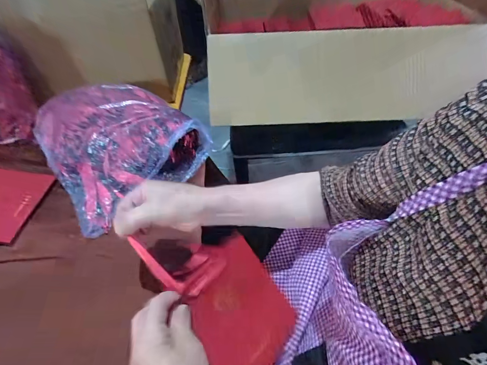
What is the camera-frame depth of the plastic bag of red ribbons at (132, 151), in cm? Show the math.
Edge pixels: (63, 187), (196, 120)
True span parallel to the image plane ~ 30.2 cm
Span in pixels = sqrt((196 - 63)**2 + (187 - 120)**2) = 149 px
Focal length ~ 260 px
Distance from the camera = focal length * true span / span in pixels = 260 * 30.2 / 149 = 52.7 cm
